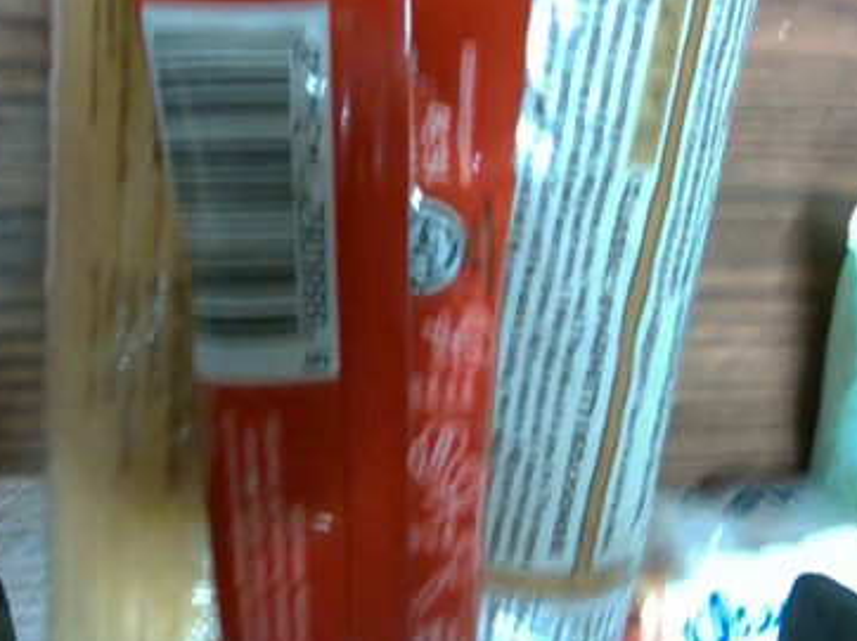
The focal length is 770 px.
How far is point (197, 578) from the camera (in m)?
0.09
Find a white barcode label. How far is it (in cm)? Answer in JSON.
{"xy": [235, 50], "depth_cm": 6.5}
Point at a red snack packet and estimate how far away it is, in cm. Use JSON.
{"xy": [346, 471], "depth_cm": 7.5}
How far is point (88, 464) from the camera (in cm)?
9.0
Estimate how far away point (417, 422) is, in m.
0.07
